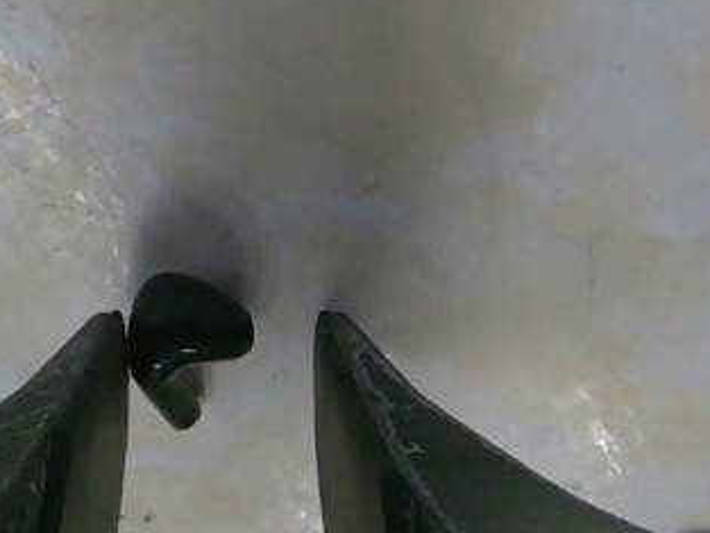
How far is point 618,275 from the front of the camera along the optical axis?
0.473 ft

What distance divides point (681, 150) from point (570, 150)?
0.046 ft

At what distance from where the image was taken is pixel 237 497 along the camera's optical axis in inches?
6.94

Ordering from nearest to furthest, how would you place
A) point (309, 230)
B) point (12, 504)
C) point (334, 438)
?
point (12, 504)
point (334, 438)
point (309, 230)

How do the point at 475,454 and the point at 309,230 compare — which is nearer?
the point at 475,454

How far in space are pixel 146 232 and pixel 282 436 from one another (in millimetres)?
44

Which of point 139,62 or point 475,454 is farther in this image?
point 139,62

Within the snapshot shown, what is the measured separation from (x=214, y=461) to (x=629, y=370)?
7.0cm

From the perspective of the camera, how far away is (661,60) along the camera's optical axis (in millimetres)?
126

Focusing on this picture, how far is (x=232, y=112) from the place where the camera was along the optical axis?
5.29 inches

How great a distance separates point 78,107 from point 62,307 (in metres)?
0.04

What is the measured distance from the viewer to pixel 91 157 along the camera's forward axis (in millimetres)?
140

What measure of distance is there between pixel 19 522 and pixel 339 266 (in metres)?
0.08

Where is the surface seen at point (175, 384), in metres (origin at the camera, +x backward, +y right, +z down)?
(-0.154, -0.028, 0.018)

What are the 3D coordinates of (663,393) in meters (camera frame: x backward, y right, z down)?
(-0.155, 0.046, 0.019)

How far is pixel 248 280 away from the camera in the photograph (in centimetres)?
15.0

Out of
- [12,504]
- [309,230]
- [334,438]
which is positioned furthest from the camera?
[309,230]

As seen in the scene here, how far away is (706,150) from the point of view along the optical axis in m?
0.13

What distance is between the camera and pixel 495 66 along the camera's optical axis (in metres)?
0.13

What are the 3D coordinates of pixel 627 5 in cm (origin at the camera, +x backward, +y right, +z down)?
(-12.2, 3.3, -3.2)

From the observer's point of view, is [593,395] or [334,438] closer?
[334,438]

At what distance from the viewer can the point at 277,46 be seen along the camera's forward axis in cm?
12.9

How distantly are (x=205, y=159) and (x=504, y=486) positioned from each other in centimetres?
7.1
